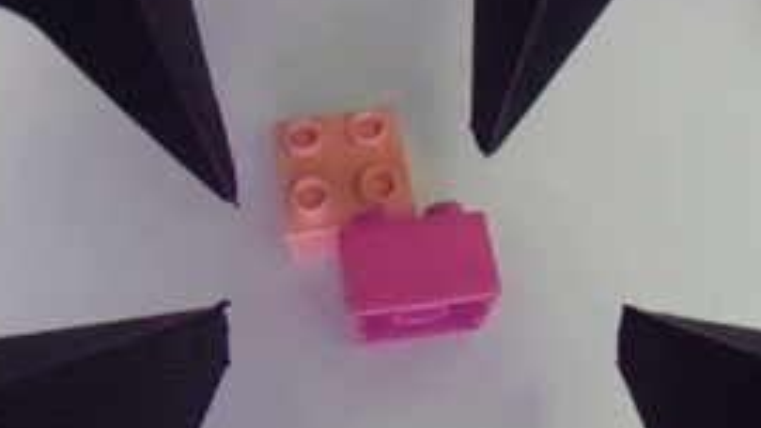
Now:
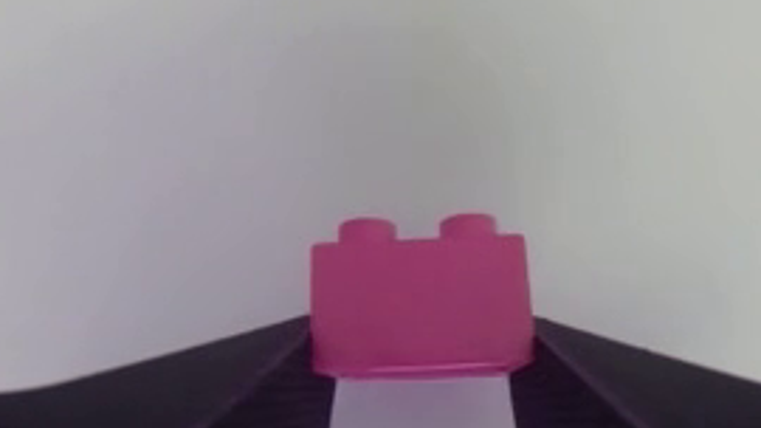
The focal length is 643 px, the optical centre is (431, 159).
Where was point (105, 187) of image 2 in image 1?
[88, 232]
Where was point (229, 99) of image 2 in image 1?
hidden
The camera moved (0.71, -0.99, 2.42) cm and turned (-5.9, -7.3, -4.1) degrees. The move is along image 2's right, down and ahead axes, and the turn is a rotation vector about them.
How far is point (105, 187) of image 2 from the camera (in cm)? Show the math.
Same point in image 1: (88, 232)
Lens distortion: too large to triangulate
Depth by eye ≈ 14.5 cm
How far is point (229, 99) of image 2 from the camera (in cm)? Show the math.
Same point in image 1: hidden, so can't triangulate
Depth by eye ≈ 15.3 cm
